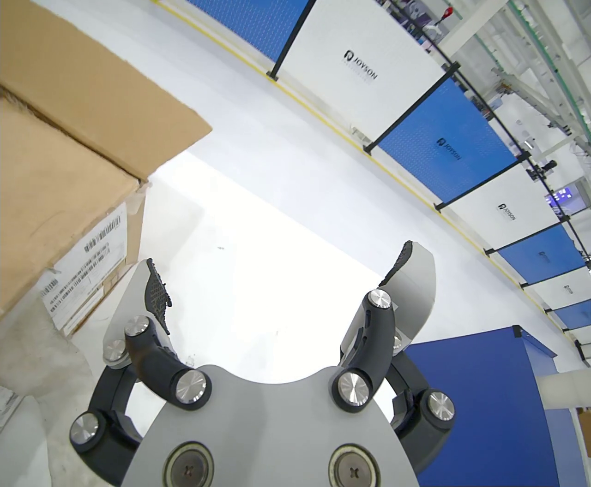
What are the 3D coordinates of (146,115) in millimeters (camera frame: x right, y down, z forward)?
(-122, -116, 204)

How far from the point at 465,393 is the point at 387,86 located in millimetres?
2782

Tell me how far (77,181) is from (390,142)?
10.532 ft

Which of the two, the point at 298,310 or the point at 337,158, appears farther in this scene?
the point at 337,158

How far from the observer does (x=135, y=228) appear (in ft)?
0.721

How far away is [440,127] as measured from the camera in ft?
8.037

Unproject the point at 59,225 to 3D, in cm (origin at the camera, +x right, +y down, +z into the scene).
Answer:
(-12.6, -0.9, 12.7)

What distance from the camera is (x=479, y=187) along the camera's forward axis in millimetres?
2903

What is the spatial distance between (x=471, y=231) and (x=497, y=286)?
0.929 meters

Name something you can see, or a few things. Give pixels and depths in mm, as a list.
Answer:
- box (59, 184): 137 mm
- label (85, 267): 169 mm

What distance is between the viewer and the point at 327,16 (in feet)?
6.332

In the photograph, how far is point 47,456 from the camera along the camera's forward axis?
0.175m

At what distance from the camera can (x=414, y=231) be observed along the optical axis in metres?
2.404

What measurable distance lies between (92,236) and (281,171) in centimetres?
156.8

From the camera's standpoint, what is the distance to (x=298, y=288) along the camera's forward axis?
0.400 m

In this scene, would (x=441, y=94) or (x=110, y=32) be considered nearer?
(x=110, y=32)

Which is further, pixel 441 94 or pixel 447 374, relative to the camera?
pixel 441 94

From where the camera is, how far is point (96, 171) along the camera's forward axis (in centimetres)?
15.3
